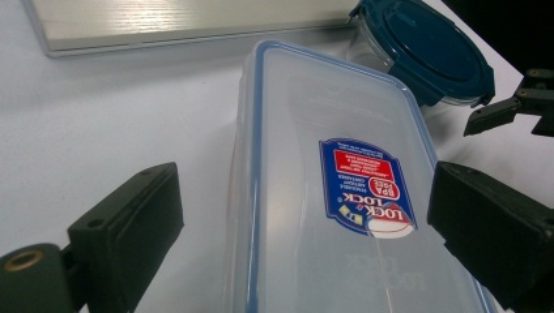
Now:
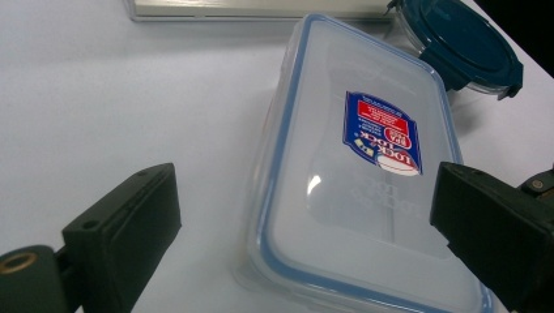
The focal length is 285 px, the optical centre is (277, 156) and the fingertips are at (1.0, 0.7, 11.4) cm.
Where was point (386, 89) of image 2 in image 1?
[360, 124]
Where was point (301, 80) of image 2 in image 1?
[264, 134]
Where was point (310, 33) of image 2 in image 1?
[264, 67]
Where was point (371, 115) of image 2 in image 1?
[351, 166]
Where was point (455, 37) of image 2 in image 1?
[422, 46]
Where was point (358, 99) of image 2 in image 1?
[334, 149]
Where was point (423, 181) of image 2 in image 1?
[420, 237]
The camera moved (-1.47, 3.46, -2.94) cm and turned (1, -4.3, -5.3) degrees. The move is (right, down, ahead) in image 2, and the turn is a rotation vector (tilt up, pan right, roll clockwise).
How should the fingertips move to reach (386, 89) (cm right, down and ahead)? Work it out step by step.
In image 1: (360, 124)
Lens distortion: small
Without the rotation = (360, 124) rotated by (-1, 4.3, 5.3) degrees = (386, 137)
Disparity in y = 137 - 89 = 48 px
Pixels from centre = 137 - 156 = -19 px
Depth = (focal length * move down - pixels from centre * move ahead) / disparity = (285 * 3.46 - (-19) * (-2.94)) / 48 = (986.1 - 55.86) / 48 = 930.24 / 48 = 19.4 cm
Right of the camera = (x - centre x) * depth / focal length = (386 - 277) * 19.4 / 285 = 7.4 cm
Down from the camera = (y - centre y) * depth / focal length = (89 - 156) * 19.4 / 285 = -4.6 cm
Offset = (right, down, depth) - fingertips = (7.4, -4.6, 19.4) - (1.0, 0.7, 11.4) = (6.4, -5.3, 8.0) cm
Is that point where the fingertips would close? no
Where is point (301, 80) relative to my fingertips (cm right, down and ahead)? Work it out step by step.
In image 1: (264, 134)
Lens distortion: small
Without the rotation = (264, 134) rotated by (-1, 4.3, 5.3) degrees = (287, 139)
Disparity in y = 139 - 80 = 59 px
Pixels from centre = 139 - 156 = -17 px
Depth = (focal length * move down - pixels from centre * move ahead) / disparity = (285 * 3.46 - (-17) * (-2.94)) / 59 = (986.1 - 49.98) / 59 = 936.12 / 59 = 15.9 cm
Right of the camera = (x - centre x) * depth / focal length = (301 - 277) * 15.9 / 285 = 1.3 cm
Down from the camera = (y - centre y) * depth / focal length = (80 - 156) * 15.9 / 285 = -4.2 cm
Offset = (right, down, depth) - fingertips = (1.3, -4.2, 15.9) - (1.0, 0.7, 11.4) = (0.3, -4.9, 4.5) cm
Is that point where the fingertips would close? no
